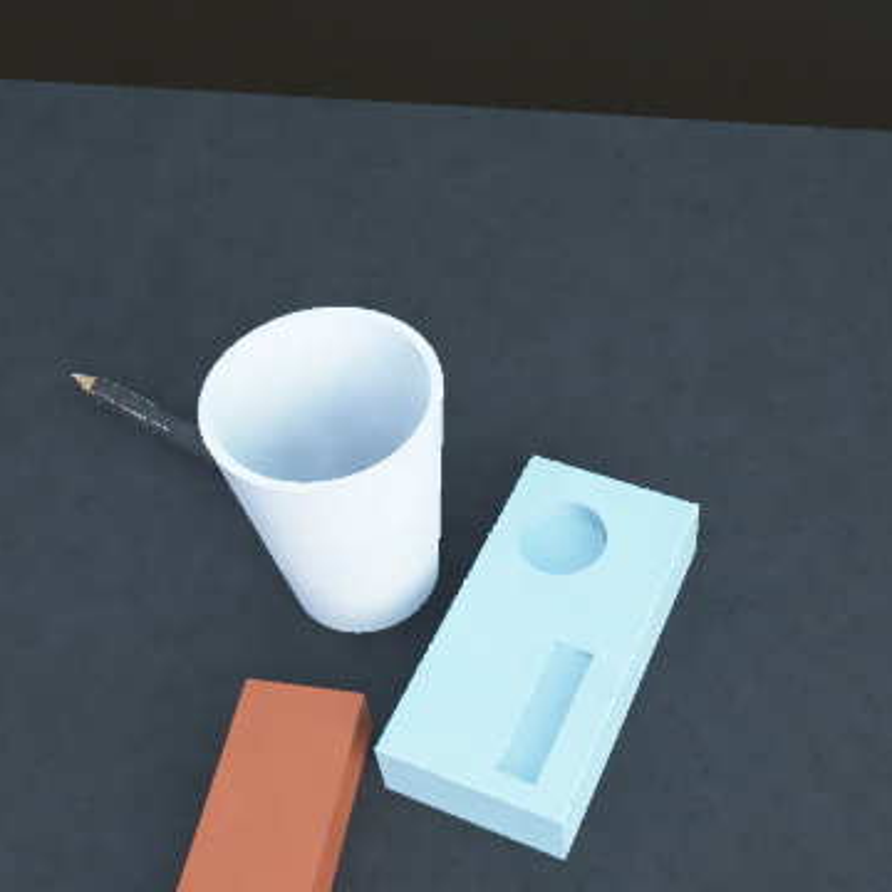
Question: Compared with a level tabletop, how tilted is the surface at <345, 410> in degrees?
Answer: 83

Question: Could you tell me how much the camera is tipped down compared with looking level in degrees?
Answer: 50

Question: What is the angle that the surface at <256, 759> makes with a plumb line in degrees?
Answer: 90

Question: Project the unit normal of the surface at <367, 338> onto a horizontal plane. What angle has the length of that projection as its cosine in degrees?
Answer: 7

